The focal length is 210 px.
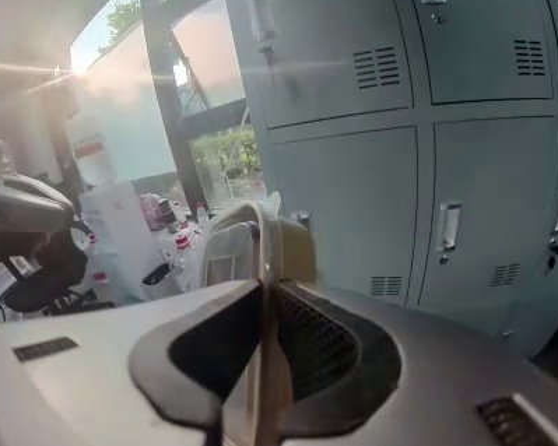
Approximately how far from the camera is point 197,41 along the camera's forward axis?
1.018m

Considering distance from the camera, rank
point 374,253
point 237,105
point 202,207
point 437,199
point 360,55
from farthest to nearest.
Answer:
1. point 202,207
2. point 237,105
3. point 374,253
4. point 437,199
5. point 360,55

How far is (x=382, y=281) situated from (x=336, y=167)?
0.288 metres

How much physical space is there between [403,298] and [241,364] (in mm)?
495

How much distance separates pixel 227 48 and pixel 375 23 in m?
1.206

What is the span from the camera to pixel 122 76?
1.206 m

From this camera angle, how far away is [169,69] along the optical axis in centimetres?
110.6

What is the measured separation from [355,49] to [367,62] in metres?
0.028

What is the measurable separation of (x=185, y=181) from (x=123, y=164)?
0.830 metres

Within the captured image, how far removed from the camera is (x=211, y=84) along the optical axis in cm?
118.0

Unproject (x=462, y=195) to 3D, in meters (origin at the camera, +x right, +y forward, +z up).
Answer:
(0.335, 0.315, 0.036)

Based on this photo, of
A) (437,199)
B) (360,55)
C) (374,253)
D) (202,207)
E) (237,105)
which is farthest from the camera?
(202,207)

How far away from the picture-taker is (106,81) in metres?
1.271

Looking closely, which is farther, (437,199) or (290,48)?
(437,199)

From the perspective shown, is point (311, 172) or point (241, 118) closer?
point (311, 172)

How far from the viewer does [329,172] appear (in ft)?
1.239

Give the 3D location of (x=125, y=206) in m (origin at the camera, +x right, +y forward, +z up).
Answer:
(-1.012, 1.207, 0.073)

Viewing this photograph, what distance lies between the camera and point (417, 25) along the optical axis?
203 mm

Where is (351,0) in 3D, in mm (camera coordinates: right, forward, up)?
(123, 211, 347)

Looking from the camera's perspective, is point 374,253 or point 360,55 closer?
point 360,55

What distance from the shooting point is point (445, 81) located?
23.5 cm

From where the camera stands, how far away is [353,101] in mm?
301

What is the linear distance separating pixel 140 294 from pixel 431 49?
1841 mm
